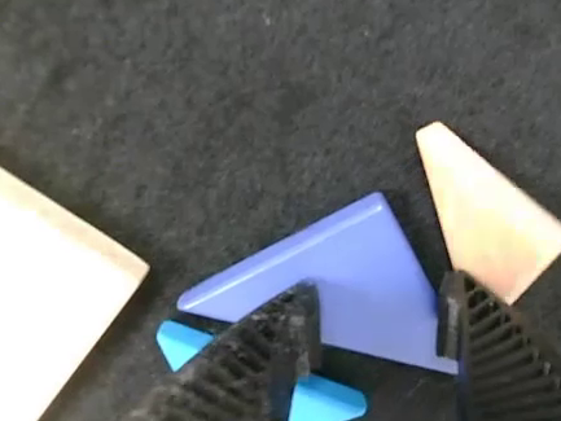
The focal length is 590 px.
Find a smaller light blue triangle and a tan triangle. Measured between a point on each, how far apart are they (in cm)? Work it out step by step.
Smaller light blue triangle: at (319, 402), depth ~ 13.1 cm
Tan triangle: at (489, 210), depth ~ 12.0 cm
Offset across the image ~ 5.5 cm
Depth offset = 13.1 - 12.0 = 1.1 cm
Distance = sqrt(offset across the image**2 + depth offset**2) = sqrt(5.5**2 + 1.1**2) = 5.6 cm
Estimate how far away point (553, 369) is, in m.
0.10
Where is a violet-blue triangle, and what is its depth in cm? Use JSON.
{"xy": [338, 275], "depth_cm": 12.5}
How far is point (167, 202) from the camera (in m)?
0.12
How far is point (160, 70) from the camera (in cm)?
11.3
